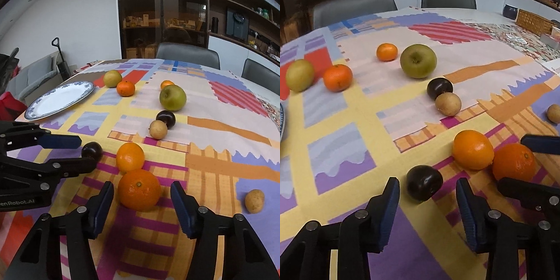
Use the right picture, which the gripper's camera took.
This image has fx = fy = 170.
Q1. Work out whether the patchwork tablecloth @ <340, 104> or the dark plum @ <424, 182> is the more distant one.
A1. The patchwork tablecloth.

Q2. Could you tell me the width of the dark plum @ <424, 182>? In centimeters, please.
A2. 2.8 centimeters.

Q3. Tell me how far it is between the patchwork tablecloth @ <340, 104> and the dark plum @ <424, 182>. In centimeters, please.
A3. 14.8 centimeters.

